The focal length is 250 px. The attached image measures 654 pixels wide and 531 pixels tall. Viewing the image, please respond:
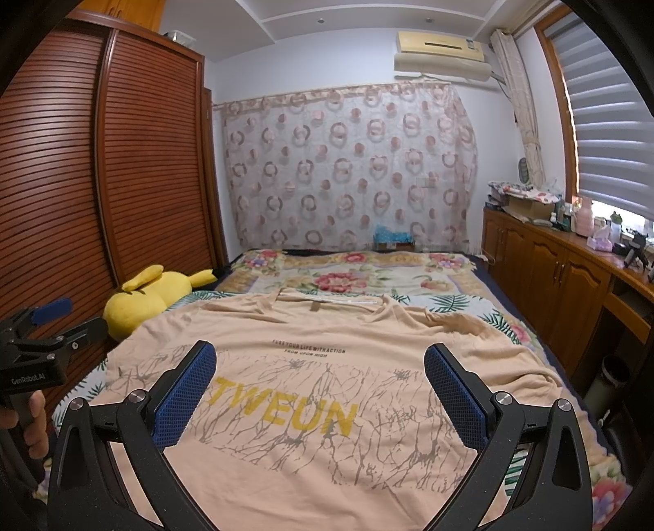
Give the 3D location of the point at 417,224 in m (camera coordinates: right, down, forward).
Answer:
(0.825, -0.393, 2.019)

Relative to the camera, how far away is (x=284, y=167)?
2.06 m

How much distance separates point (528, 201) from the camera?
1.18 metres

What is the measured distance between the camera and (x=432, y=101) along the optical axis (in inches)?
63.40

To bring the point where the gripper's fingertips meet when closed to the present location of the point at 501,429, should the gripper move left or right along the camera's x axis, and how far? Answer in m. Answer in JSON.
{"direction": "right", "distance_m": 0.051}

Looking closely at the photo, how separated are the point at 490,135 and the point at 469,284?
158.5cm

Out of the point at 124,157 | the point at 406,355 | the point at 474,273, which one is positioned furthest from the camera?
the point at 474,273

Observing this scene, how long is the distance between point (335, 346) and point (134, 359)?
1.076 feet

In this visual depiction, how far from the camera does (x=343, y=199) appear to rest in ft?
6.84

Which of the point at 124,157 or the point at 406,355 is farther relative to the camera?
the point at 124,157

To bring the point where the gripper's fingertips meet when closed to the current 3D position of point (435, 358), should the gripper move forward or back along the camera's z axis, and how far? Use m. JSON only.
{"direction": "back", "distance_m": 0.034}

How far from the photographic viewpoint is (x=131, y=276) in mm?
808

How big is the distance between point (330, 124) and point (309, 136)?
21.0 centimetres

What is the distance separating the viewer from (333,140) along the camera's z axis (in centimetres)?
192.1

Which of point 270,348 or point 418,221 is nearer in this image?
point 270,348

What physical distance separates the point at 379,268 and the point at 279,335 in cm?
104.1

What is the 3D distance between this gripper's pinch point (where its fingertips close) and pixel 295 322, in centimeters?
29.1

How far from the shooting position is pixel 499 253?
1640 mm

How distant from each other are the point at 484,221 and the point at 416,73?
1.45 m

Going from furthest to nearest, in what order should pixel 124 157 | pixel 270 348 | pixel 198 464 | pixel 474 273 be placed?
pixel 474 273 > pixel 124 157 > pixel 270 348 > pixel 198 464

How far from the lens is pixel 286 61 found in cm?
169.9

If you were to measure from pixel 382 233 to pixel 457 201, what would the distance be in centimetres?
72.6

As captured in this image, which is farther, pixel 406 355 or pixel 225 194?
pixel 225 194

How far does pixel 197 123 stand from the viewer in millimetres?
1128

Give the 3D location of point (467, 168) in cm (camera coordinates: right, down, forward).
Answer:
(124.4, -86.4, 174.6)

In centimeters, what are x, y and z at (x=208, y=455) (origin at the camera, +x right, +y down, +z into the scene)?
(-11.0, 18.2, 18.0)

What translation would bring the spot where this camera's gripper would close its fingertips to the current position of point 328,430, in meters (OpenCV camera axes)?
(0.007, 0.122, 0.085)
